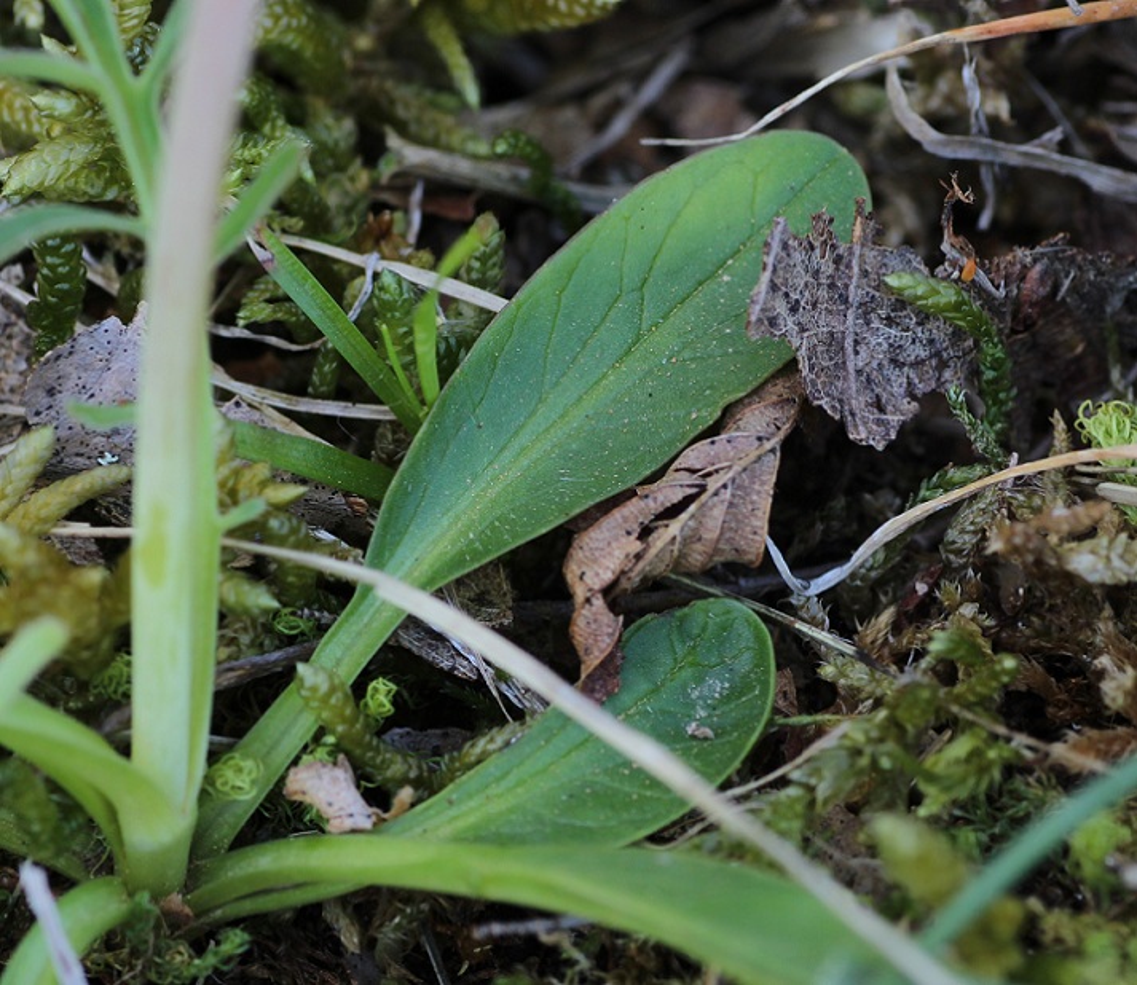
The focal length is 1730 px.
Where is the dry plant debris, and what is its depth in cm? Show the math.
Pixel: (680, 523)
Edge pixels: (574, 644), (798, 380)
Size in pixels = sqrt((798 - 574)^2 + (644 - 380)^2) = 346 px
Real size: about 2.4 cm
Distance from the camera = focal length * real size / size in pixels = 1730 * 2.4 / 346 = 12.0 cm
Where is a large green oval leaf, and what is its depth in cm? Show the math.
Pixel: (579, 388)
Edge pixels: (196, 847), (815, 139)
Size in pixels = sqrt((815 - 196)^2 + (847 - 139)^2) = 940 px
Real size: about 6.6 cm
Distance from the camera = focal length * real size / size in pixels = 1730 * 6.6 / 940 = 12.1 cm
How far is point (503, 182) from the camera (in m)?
0.152
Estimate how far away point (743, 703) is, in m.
0.111
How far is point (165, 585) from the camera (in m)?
0.096
